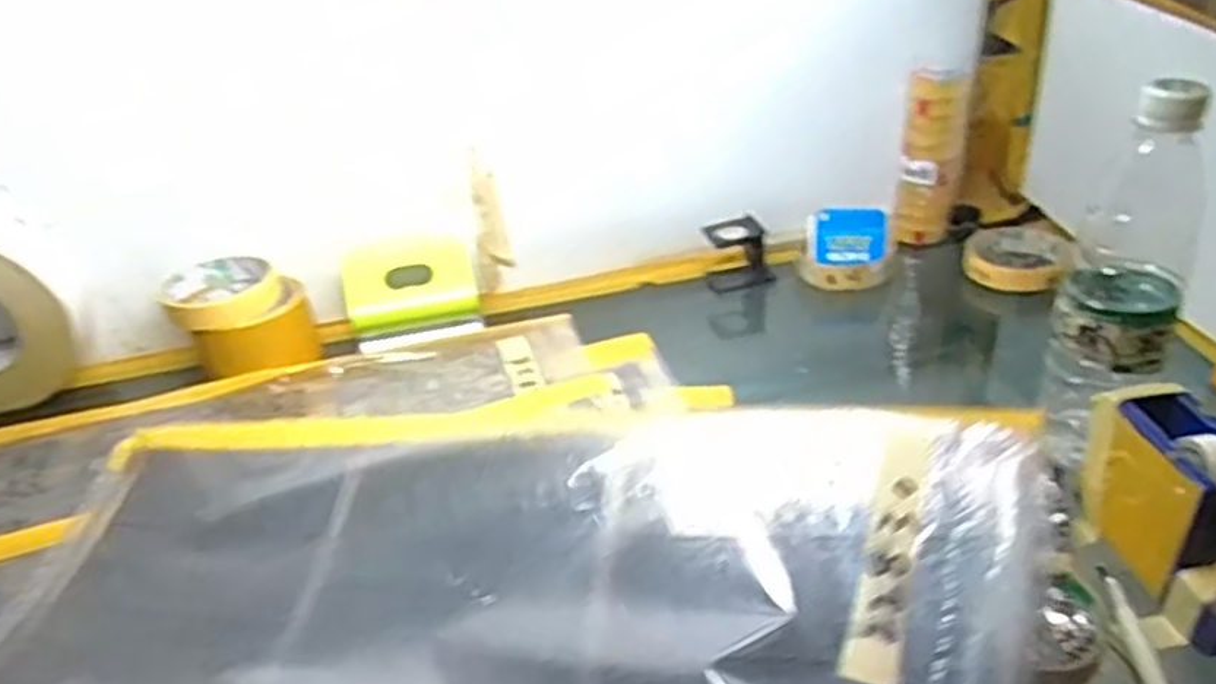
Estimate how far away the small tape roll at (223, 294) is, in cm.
72.5
